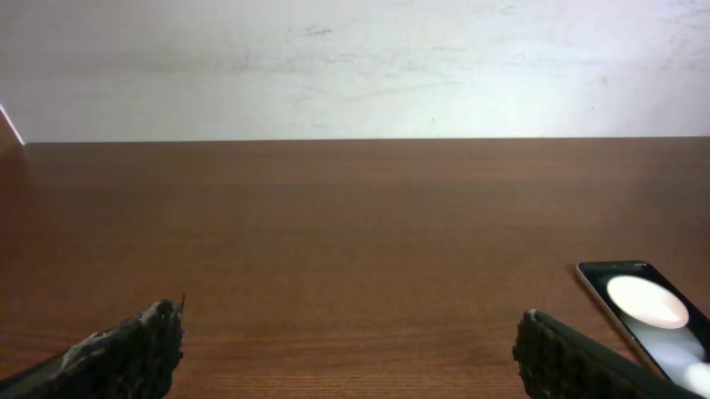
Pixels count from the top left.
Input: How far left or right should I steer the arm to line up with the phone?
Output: Right 24.6 centimetres.
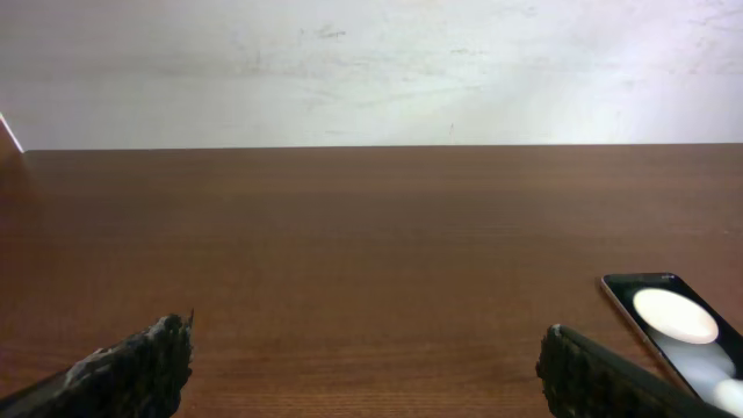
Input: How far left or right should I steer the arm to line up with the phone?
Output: Right 24.7 centimetres.
